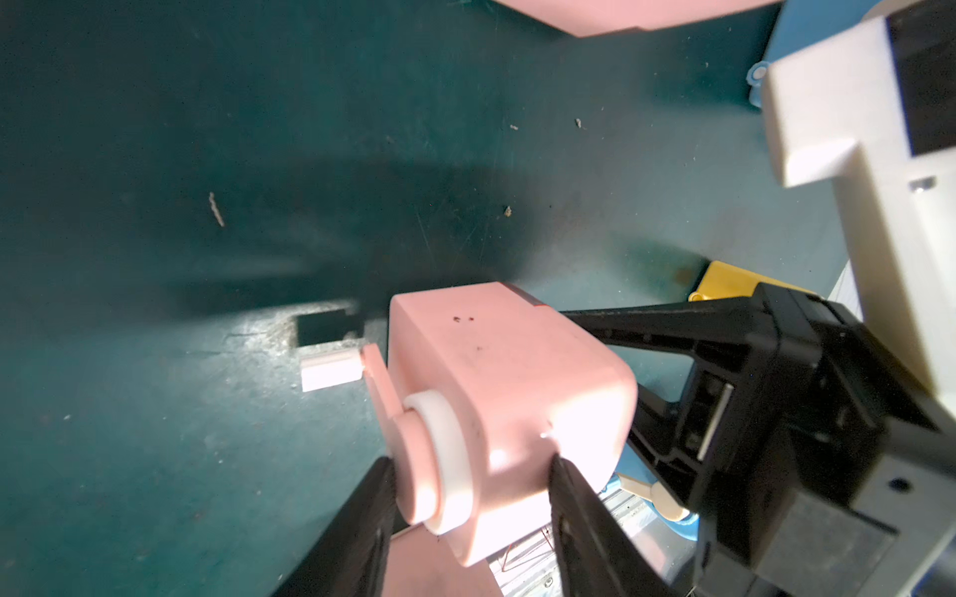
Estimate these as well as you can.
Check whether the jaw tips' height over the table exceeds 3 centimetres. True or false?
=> true
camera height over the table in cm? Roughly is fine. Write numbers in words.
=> twelve centimetres
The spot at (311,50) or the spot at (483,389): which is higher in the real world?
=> the spot at (483,389)
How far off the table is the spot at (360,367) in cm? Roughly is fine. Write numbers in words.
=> two centimetres
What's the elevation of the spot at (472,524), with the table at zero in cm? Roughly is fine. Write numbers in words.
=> seven centimetres
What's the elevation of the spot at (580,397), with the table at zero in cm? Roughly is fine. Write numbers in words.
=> seven centimetres
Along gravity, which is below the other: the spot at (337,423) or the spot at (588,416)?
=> the spot at (337,423)
